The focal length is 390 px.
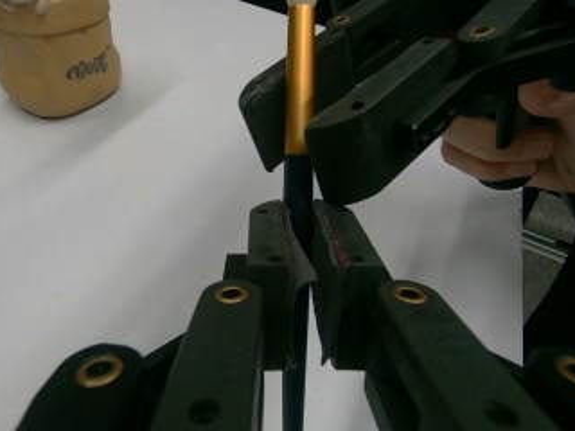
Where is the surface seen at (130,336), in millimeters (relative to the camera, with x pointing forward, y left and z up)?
(177, 74, -57)

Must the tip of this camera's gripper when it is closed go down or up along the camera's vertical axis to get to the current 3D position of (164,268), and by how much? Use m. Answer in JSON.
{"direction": "down", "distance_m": 0.022}

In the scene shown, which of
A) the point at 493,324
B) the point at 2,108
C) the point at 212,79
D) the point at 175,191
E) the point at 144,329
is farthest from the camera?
the point at 212,79

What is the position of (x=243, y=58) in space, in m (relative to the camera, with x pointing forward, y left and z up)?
(0.362, 0.042, 0.148)

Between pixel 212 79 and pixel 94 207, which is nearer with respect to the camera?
pixel 94 207

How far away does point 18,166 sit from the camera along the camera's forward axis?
0.23 metres

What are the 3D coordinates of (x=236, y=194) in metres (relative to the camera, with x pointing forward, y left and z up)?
(0.249, 0.033, 0.013)

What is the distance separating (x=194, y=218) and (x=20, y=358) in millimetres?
111

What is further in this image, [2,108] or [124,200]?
[2,108]

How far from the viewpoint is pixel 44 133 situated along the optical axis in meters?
0.26

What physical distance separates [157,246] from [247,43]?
0.25m

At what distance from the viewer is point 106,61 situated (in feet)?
0.88

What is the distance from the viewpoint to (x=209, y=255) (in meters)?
0.21

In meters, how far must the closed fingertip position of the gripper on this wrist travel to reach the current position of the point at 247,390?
0.07

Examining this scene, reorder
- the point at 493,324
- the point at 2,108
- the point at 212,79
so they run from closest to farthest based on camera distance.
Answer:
1. the point at 493,324
2. the point at 2,108
3. the point at 212,79

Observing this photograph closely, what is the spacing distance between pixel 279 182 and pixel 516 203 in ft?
0.56

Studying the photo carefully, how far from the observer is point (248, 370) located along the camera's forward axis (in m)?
0.05

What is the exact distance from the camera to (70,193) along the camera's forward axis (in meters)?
0.23

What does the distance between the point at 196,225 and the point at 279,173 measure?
7.3 cm

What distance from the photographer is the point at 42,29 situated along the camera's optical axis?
0.22m

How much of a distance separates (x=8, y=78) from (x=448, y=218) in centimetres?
30.8

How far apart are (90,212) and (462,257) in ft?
0.74

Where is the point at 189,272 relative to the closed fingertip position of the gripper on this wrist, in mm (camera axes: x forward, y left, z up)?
(93, 55, -24)

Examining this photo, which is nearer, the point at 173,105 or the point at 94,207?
the point at 94,207

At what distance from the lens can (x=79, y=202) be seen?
0.732 feet

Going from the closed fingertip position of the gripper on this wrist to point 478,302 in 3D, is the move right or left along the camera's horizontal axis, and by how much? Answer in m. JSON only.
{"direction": "right", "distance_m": 0.105}

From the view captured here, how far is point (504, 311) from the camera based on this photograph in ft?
0.74
